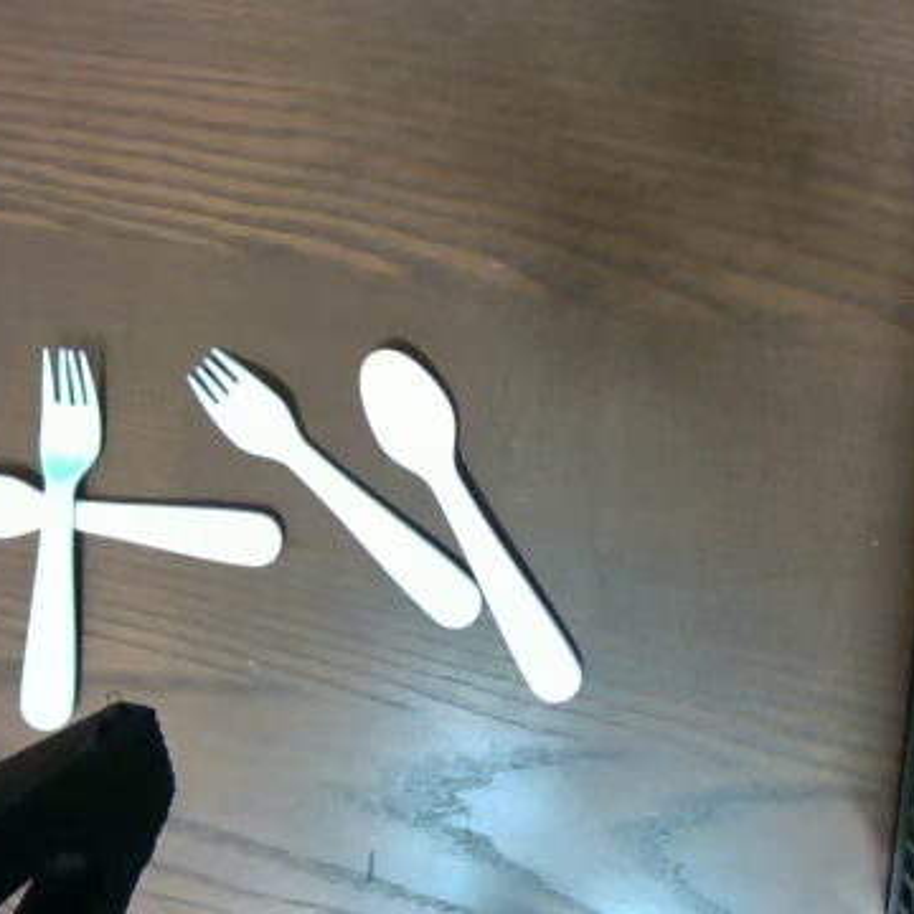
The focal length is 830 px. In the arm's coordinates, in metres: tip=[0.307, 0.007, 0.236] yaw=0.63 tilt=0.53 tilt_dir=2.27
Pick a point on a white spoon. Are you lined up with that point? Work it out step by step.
White spoon: pixel (407, 404)
Spot straight below the gripper: (560, 584)
Error right in the image ≈ -0.064 m
Error up in the image ≈ 0.074 m
Image right, in the arm's axes = (cos(yaw), sin(yaw)) = (cos(0.63), sin(0.63)) = (0.808, 0.589)
Image up, in the arm's axes = (-sin(yaw), cos(yaw)) = (-0.589, 0.808)
Move = error right · image right + error up · image up = -0.064 · (0.808, 0.589) + 0.074 · (-0.589, 0.808) = (-0.095, 0.022) m
Goal = tip + move = (0.307, 0.007) + (-0.095, 0.022) = (0.212, 0.029) m
Length of the move = √((-0.095)² + 0.022²) = 0.098 m
Lined up (within 0.02 m)? 0.098 ≥ 0.02, so no
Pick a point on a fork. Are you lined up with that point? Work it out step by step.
Fork: pixel (72, 430)
Spot straight below the gripper: (560, 584)
Error right in the image ≈ -0.210 m
Error up in the image ≈ 0.064 m
Image right, in the arm's axes = (cos(yaw), sin(yaw)) = (cos(0.63), sin(0.63)) = (0.808, 0.589)
Image up, in the arm's axes = (-sin(yaw), cos(yaw)) = (-0.589, 0.808)
Move = error right · image right + error up · image up = -0.210 · (0.808, 0.589) + 0.064 · (-0.589, 0.808) = (-0.207, -0.072) m
Goal = tip + move = (0.307, 0.007) + (-0.207, -0.072) = (0.100, -0.065) m
Length of the move = √((-0.207)² + (-0.072)²) = 0.219 m
Lined up (within 0.02 m)? 0.219 ≥ 0.02, so no
